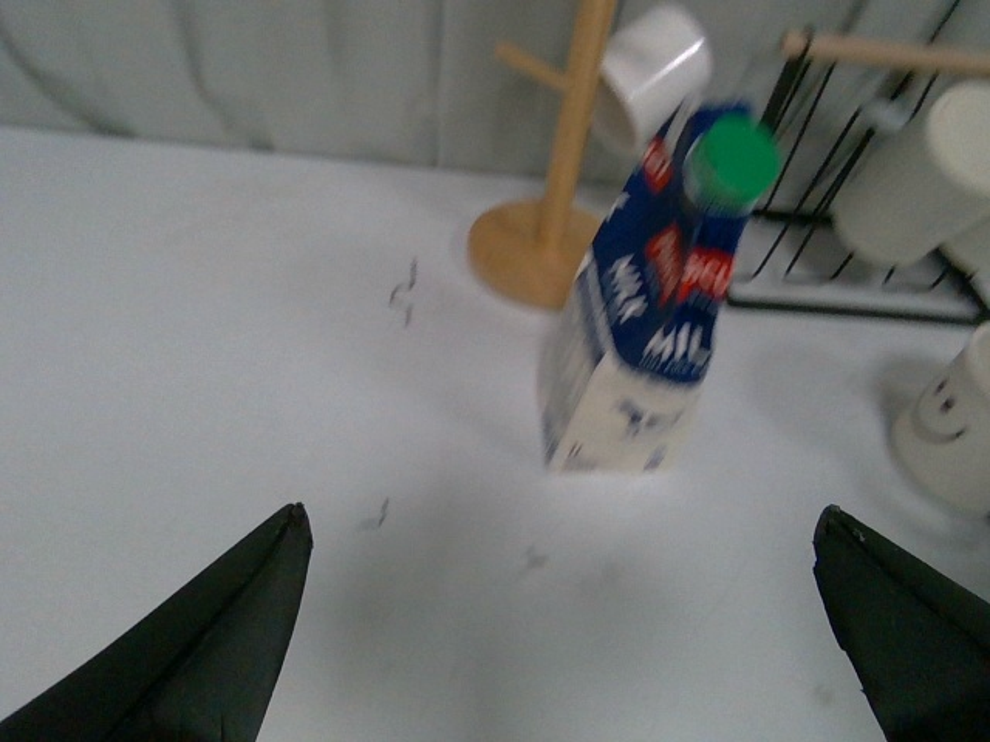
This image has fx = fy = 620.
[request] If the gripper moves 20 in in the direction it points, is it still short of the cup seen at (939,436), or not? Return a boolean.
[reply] false
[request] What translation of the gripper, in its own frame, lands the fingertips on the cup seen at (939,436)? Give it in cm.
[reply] 25.9 cm right / 14.4 cm down / 22.4 cm forward
